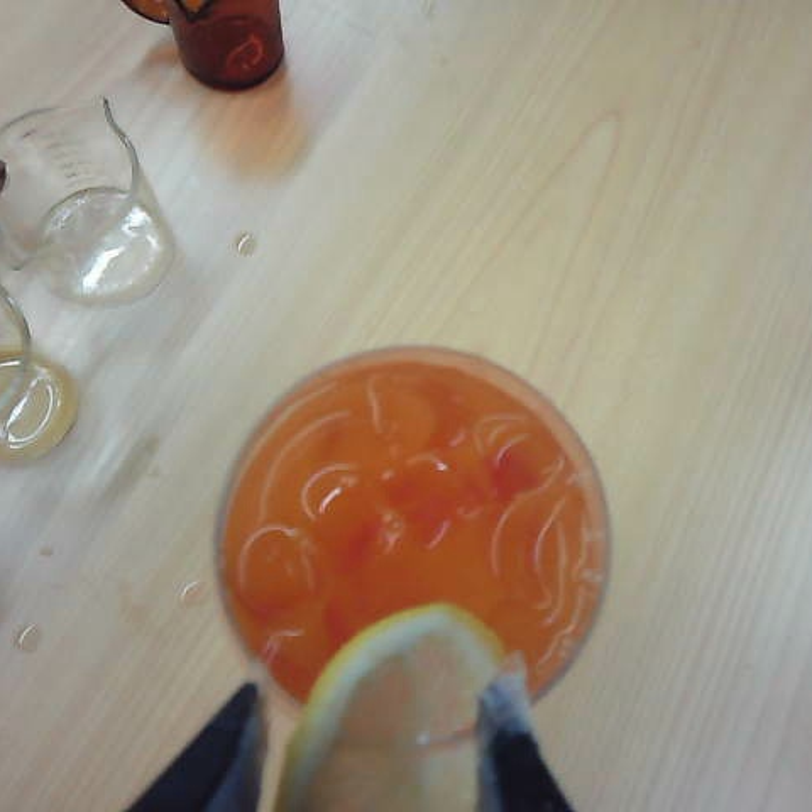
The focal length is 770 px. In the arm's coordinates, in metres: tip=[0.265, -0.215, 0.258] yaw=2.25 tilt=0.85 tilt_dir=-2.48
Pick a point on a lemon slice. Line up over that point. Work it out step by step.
Lemon slice: at (383, 740)
Going straight down, the gripper lands at: (374, 712)
Error right in the picture ≈ 0.001 m
Error up in the picture ≈ -0.003 m
Picture right, in the arm's axes = (cos(yaw), sin(yaw)) = (cos(2.25), sin(2.25)) = (-0.628, 0.778)
Picture up, in the arm's axes = (-sin(yaw), cos(yaw)) = (-0.778, -0.628)
Move = error right · picture right + error up · picture up = 0.001 · (-0.628, 0.778) + (-0.003) · (-0.778, -0.628) = (0.002, 0.003) m
Goal = tip + move = (0.265, -0.215) + (0.002, 0.003) = (0.267, -0.212) m
Length of the move = √(0.002² + 0.003²) = 0.004 m
Lined up before the move (within 0.02 m)? 0.004 < 0.02, so yes
